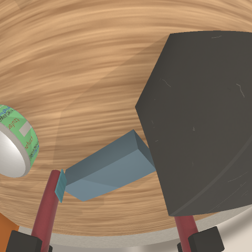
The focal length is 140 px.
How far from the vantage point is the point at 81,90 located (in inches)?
4.59

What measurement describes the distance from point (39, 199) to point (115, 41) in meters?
0.281

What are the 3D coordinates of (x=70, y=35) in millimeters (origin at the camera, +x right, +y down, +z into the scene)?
(-42, -72, 90)

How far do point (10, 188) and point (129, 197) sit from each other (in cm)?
22.8

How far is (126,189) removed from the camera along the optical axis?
200 millimetres

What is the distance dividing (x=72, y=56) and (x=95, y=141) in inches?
3.44

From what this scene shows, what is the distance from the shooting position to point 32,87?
0.108 metres

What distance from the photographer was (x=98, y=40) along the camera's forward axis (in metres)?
0.096

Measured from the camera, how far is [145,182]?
19.4 cm

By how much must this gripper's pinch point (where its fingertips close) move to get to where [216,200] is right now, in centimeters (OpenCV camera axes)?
(4.9, -2.2, -9.4)

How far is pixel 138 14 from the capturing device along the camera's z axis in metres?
0.087

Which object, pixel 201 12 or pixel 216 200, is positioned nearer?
pixel 216 200

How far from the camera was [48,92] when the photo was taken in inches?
4.45

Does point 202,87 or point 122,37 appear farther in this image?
point 122,37

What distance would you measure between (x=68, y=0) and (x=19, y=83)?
0.086 m

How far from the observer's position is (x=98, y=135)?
0.143 m

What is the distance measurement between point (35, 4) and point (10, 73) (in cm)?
6.8

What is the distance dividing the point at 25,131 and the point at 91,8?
124mm

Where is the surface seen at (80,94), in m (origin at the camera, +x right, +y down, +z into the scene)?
(-0.039, -0.028, 0.118)

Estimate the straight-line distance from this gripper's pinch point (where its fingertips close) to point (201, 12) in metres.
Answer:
0.178

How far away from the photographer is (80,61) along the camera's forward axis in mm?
103

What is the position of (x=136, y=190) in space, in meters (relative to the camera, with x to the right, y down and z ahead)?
(0.017, 0.099, 0.204)
